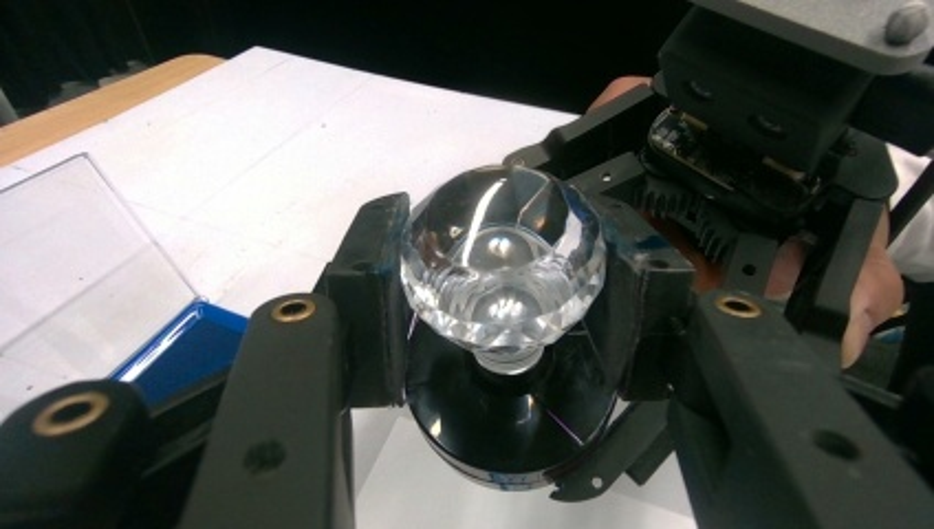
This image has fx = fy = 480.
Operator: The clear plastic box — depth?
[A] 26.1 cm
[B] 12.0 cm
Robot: [A] 26.1 cm
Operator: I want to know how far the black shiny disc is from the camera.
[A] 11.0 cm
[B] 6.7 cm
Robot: [A] 11.0 cm
